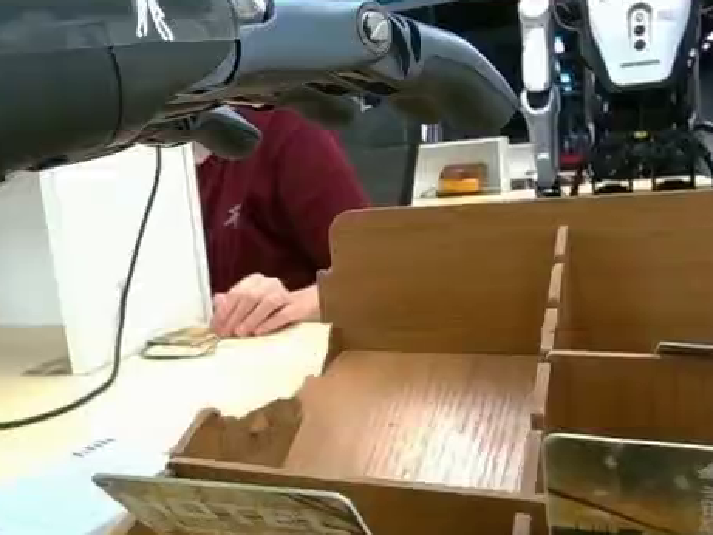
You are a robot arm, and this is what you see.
How much more depth does the point at column 712, row 296 have than the point at column 537, row 534?
=> 0.091m
Which is the more faraway one, the point at column 467, row 232 or the point at column 672, row 373?
=> the point at column 467, row 232
In this picture, how far from the camera is the point at column 469, row 289?
=> 0.275m
The point at column 658, row 57 and the point at column 296, row 320: which is further from the camera?
=> the point at column 658, row 57
How far is the point at column 658, row 57 located from the point at column 467, row 232?
=> 1.651m
Could you tell me how far apart the point at column 296, row 320 and the point at column 672, row 373 really are?
=> 0.530m
